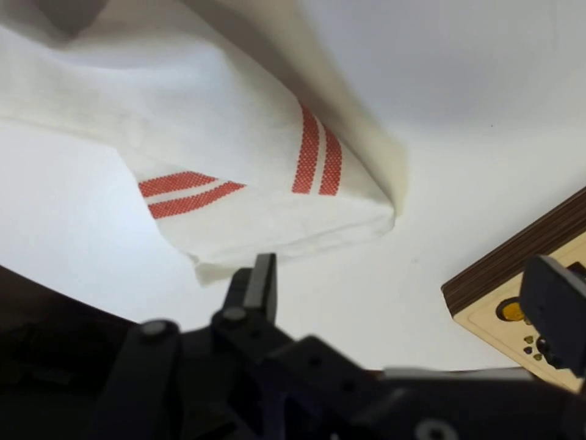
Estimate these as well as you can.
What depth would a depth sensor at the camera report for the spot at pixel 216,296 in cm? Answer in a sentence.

Looking through the camera, the spot at pixel 216,296 is about 34.2 centimetres away.

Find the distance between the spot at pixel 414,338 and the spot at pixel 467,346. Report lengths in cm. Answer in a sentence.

From the spot at pixel 414,338 to the spot at pixel 467,346 it is 4.7 centimetres.

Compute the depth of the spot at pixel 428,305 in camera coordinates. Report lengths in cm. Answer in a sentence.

The depth of the spot at pixel 428,305 is 33.8 centimetres.

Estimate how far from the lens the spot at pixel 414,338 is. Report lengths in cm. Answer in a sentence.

The range from the camera to the spot at pixel 414,338 is 36.2 centimetres.

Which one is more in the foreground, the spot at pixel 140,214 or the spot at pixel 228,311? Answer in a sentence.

Of the spot at pixel 140,214 and the spot at pixel 228,311, the one in front from the camera's view is the spot at pixel 228,311.

